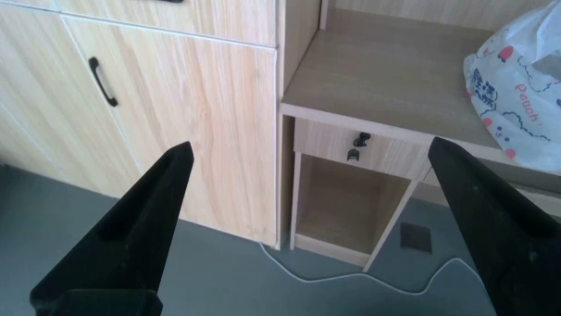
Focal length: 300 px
What's the depth to pixel 126,167?
(1) 912 mm
(2) 1746 mm

(1)

I need to know which is nearer the camera, pixel 207,233 or pixel 117,256.
(1) pixel 207,233
(2) pixel 117,256

(2)

Pixel 490,104 is how far from the camera?
(1) 300 mm
(2) 531 mm

(2)

Depth of pixel 255,66 from the viewer?
(1) 339 mm
(2) 533 mm

(2)

Which is nearer to the camera, would you say: pixel 506,57 or pixel 193,193?
(1) pixel 506,57
(2) pixel 193,193

(1)

